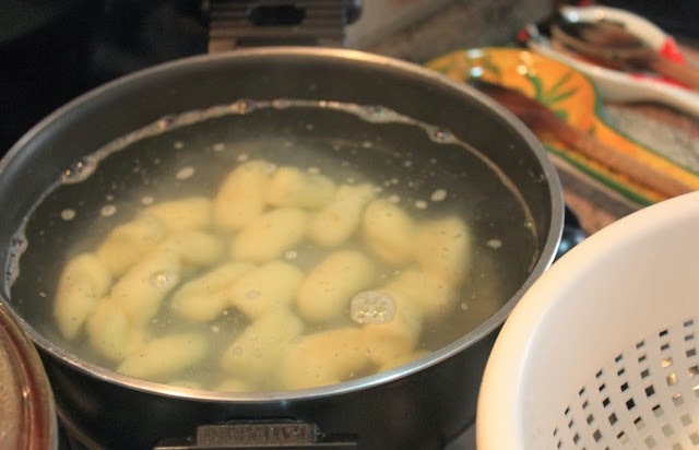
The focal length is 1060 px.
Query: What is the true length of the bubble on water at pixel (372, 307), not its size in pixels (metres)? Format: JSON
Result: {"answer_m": 0.017}
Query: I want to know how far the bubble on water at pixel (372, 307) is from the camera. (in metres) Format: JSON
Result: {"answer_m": 0.403}
